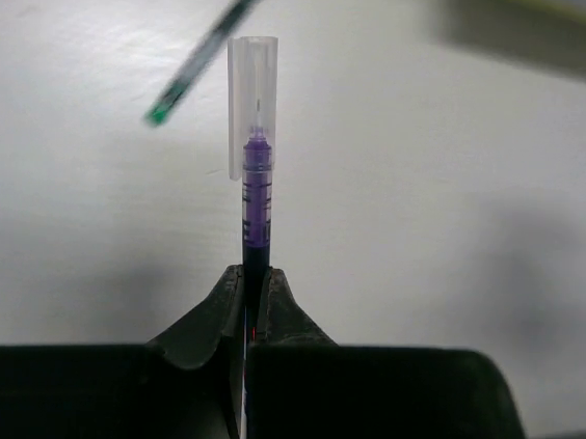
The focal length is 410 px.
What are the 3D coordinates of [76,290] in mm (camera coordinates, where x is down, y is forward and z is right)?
(41, 227, -125)

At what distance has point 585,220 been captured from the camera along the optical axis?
0.384 meters

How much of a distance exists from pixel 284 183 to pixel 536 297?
27.0cm

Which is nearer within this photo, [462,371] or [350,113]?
[462,371]

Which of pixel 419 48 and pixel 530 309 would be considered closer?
pixel 419 48

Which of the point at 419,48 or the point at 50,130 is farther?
the point at 419,48

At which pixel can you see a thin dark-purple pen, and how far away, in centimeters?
(257, 186), 12.7 centimeters

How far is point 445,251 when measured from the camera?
326 mm

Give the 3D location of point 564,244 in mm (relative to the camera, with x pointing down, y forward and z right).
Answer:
(23, 378, 246)

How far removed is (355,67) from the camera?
27.1 cm

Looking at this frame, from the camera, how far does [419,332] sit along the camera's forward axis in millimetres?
330

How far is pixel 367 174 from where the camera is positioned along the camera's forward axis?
287mm

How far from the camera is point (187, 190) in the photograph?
0.794ft

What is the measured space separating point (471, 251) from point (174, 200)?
0.783ft

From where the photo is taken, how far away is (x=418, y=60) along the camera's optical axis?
0.288m

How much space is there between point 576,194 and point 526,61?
0.131 metres

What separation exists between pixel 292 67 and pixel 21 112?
0.154 m

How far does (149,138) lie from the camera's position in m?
0.229

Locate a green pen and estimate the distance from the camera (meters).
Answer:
(208, 46), 0.234 meters
